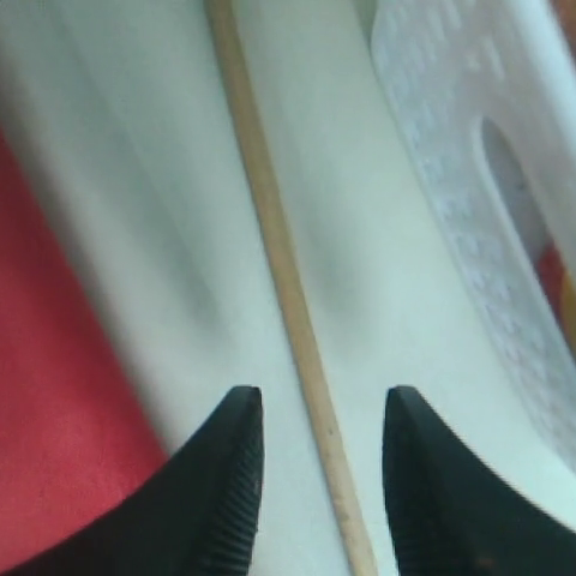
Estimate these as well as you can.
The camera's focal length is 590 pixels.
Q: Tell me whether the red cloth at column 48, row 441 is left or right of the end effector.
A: left
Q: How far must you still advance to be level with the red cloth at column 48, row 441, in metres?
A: 0.008 metres
